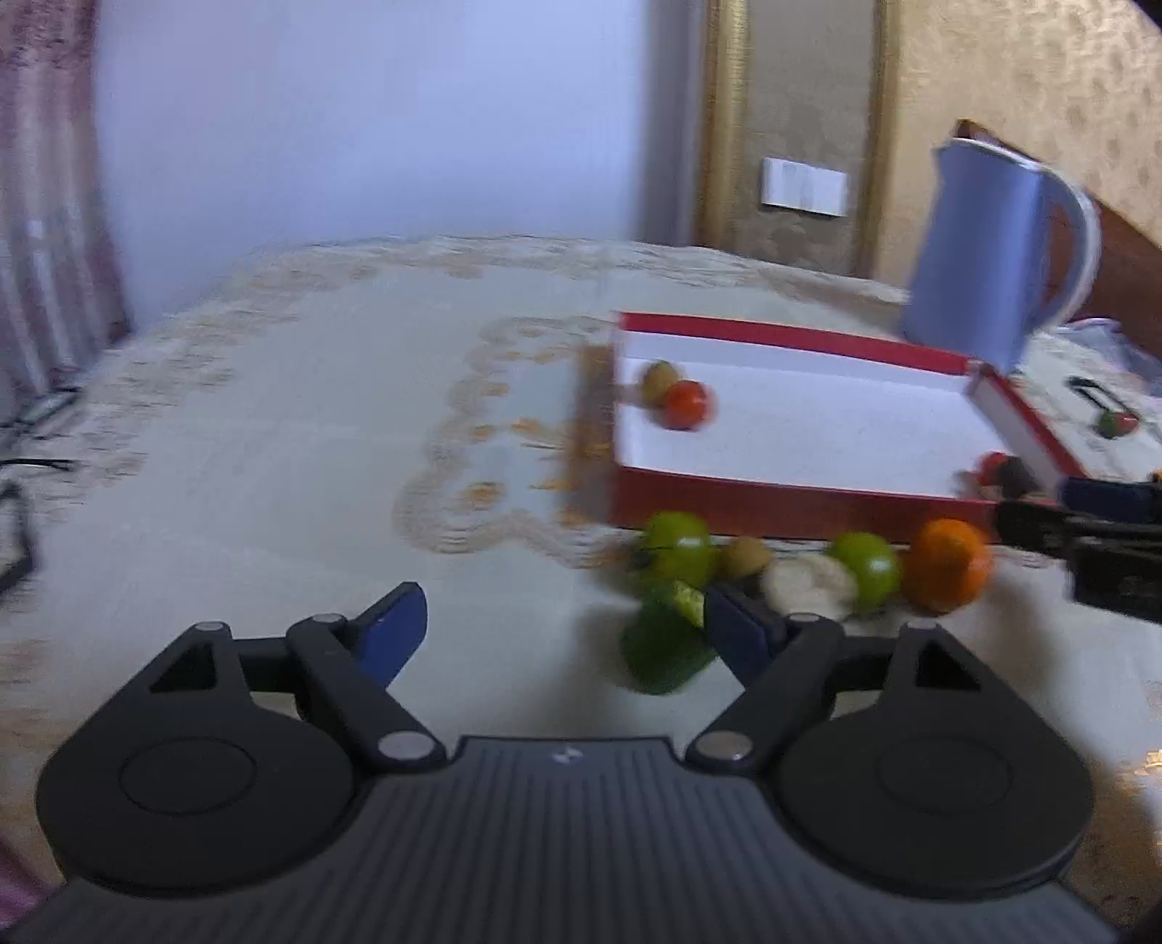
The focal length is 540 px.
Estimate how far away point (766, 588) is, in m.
0.18
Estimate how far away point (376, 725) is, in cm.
6.4
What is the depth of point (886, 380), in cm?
36.9
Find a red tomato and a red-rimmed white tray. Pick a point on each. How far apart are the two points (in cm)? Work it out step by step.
Red tomato: at (688, 401), depth ≈ 29.8 cm
Red-rimmed white tray: at (833, 434), depth ≈ 30.8 cm
Difference across the image ≈ 9.9 cm
Depth difference = 30.8 − 29.8 = 1.0 cm
Total distance = √(difference across the image² + depth difference²) = √(9.9² + 1.0²) = 10.0 cm
